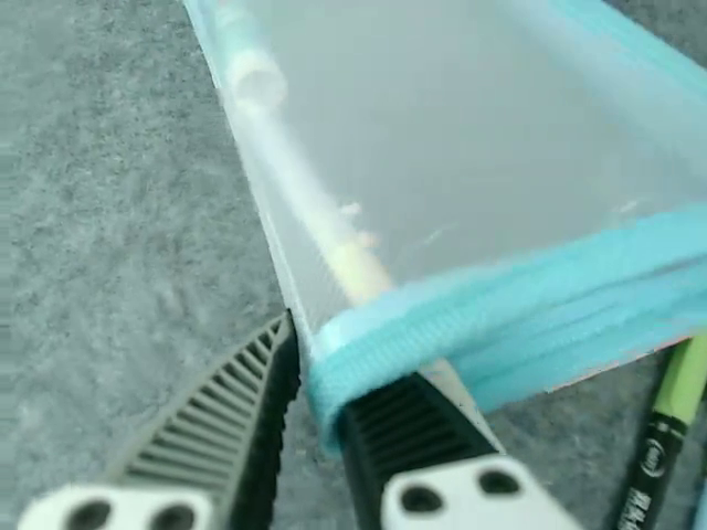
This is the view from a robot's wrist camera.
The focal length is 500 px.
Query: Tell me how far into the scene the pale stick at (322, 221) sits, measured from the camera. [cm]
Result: around 17.0 cm
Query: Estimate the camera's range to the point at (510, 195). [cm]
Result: around 18.2 cm
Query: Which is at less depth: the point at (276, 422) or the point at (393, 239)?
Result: the point at (276, 422)
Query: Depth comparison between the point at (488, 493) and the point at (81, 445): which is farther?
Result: the point at (81, 445)
